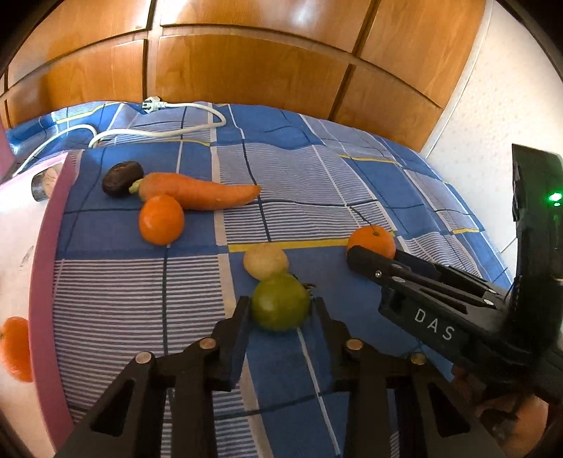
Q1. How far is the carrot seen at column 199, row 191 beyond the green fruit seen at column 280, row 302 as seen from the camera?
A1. roughly 0.048 m

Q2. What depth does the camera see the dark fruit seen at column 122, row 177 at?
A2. roughly 0.146 m

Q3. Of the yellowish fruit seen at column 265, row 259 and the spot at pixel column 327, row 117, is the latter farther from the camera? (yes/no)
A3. yes

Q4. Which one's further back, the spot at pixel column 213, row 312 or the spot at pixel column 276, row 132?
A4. the spot at pixel column 276, row 132

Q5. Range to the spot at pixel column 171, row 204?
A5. roughly 0.134 m

